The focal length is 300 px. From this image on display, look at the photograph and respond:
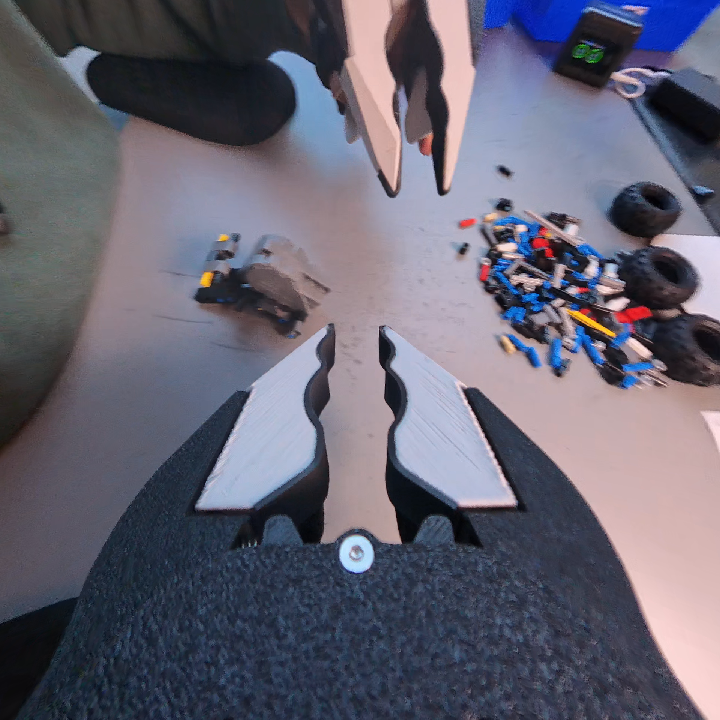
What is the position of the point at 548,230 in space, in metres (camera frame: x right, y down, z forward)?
(0.170, -0.117, 0.273)

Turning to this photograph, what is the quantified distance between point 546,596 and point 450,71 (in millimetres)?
227

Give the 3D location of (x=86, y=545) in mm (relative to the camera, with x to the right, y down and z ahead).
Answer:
(-134, 91, 149)

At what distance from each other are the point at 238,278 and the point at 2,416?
5.49 inches

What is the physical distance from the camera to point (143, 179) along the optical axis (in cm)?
24.8

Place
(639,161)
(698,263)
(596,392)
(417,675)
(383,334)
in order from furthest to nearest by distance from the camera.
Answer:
(639,161), (698,263), (596,392), (383,334), (417,675)

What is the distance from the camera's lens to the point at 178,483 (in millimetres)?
67

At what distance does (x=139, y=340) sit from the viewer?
193 mm

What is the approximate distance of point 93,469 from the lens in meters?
0.16

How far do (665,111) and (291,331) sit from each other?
1.928 feet

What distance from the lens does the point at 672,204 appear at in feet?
0.92

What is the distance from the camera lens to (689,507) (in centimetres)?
19.1

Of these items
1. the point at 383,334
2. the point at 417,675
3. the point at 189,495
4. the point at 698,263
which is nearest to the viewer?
the point at 417,675

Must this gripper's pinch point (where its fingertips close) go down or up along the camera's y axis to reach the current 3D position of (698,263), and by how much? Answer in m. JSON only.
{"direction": "up", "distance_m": 0.076}

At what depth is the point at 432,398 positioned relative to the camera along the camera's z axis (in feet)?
0.30

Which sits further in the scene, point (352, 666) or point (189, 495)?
point (189, 495)

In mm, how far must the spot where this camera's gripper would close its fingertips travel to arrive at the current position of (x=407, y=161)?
238

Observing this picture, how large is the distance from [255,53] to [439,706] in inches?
15.86

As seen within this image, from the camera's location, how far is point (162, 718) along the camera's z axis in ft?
0.12

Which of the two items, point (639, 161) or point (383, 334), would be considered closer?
point (383, 334)

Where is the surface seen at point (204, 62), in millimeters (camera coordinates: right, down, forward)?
(-148, -283, 287)

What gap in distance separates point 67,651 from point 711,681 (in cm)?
27.8

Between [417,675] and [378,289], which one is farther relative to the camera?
[378,289]

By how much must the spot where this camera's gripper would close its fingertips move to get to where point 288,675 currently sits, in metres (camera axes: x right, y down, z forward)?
(-0.009, 0.056, -0.113)

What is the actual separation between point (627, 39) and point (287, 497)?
24.21 inches

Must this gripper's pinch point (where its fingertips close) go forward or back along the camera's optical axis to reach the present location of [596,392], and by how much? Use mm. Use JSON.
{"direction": "forward", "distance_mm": 65}

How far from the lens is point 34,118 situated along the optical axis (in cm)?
18.5
